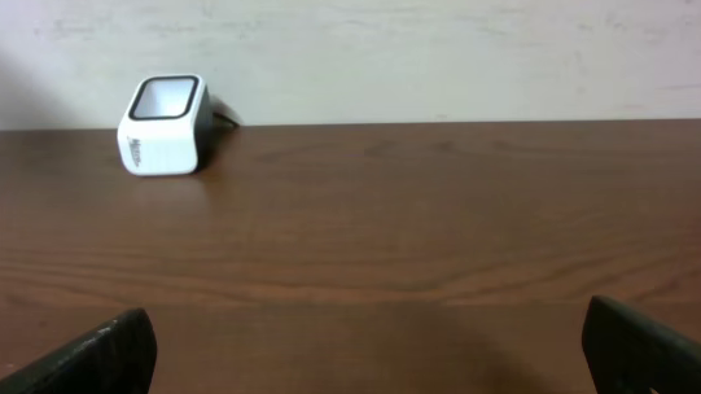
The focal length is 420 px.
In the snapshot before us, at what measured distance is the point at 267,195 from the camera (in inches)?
18.21

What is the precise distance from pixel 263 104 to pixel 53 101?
12.09 inches

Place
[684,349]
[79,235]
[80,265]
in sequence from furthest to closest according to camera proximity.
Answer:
[79,235] > [80,265] > [684,349]

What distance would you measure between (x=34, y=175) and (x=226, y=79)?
265mm

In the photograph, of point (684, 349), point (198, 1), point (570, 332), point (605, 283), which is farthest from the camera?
point (198, 1)

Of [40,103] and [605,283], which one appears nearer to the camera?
[605,283]

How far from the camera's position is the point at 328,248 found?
1.256ft

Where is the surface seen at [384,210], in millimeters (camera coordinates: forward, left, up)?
(429, -35, -14)

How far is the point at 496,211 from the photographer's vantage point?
1.379 ft

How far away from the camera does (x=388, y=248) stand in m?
0.379

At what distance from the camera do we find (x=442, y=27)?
0.546m

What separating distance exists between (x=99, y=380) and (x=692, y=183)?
571 millimetres

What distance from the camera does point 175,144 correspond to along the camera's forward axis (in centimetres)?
48.3

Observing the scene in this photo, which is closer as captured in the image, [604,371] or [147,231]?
[604,371]

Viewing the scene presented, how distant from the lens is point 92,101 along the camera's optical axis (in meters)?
0.612

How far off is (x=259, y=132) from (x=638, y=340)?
57.5 centimetres

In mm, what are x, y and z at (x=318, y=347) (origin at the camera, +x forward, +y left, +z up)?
(293, 22, -104)

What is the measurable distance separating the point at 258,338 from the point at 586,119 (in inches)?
21.91

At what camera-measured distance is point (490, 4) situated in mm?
530

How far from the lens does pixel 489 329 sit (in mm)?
299

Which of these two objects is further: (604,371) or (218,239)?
(218,239)

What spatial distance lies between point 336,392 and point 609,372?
0.209 meters

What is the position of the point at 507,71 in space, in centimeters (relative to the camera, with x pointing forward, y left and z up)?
(57.5, -21.8, 17.4)
